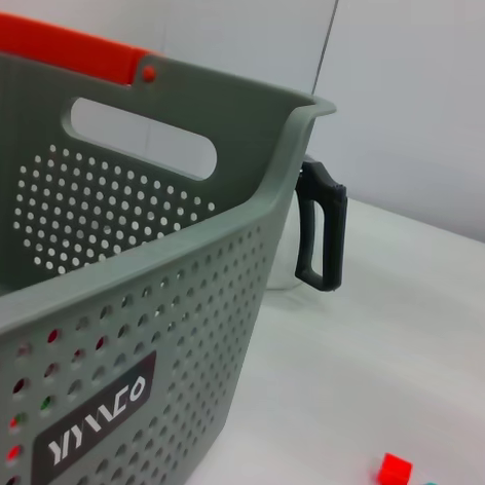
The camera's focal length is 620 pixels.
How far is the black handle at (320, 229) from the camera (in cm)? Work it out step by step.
Actual size ≈ 10.5 cm
Edges: (320, 290), (322, 164)
Size in the image = √((322 - 320)² + (290 - 164)²) = 126 px
Depth = focal length · actual size / size in the image = 620 · 10.5 / 126 = 51.7 cm
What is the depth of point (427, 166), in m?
0.863
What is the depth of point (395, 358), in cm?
48.9
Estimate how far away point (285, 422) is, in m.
0.385
